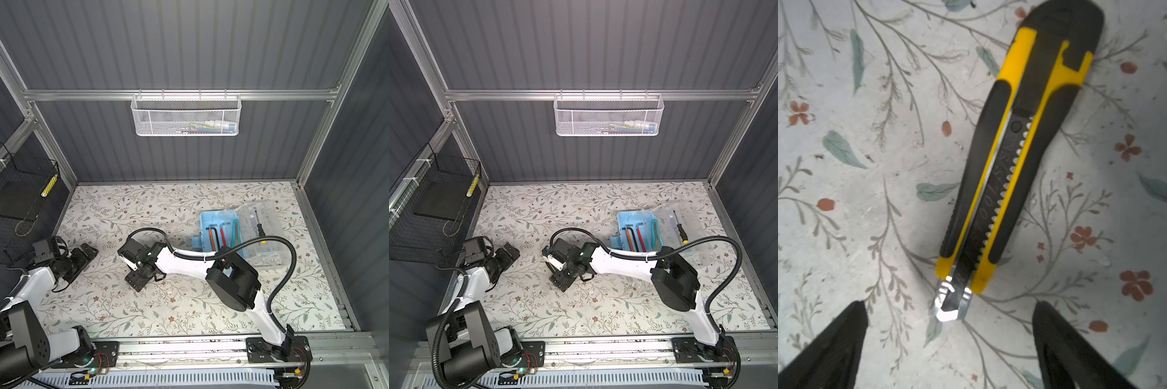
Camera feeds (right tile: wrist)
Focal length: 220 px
The TCP must translate sideways to align with the yellow-and-black utility knife near (1016, 151), by 34 mm to the right.
Counting only the direction the gripper points, the yellow-and-black utility knife near (1016, 151) is ahead of the jaw tips by 41 mm.
To face the yellow-and-black utility knife near (1016, 151) head-on, the arm should shift in its camera frame up.
